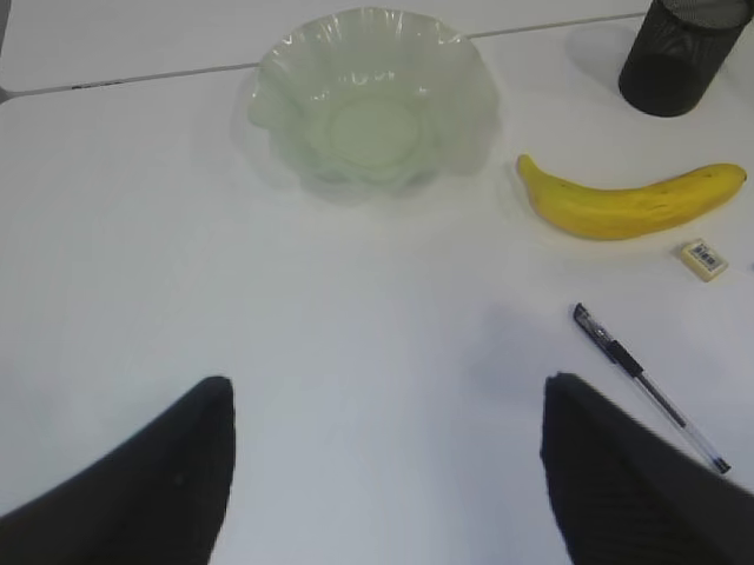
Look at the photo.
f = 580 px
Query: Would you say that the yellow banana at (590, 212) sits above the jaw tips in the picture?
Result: yes
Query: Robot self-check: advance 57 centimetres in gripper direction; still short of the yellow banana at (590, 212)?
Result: no
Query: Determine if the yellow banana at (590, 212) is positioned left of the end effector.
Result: no
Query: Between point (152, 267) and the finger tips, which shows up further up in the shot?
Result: point (152, 267)
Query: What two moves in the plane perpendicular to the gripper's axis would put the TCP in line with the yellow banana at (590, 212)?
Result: 16.9 centimetres to the right, then 5.5 centimetres down
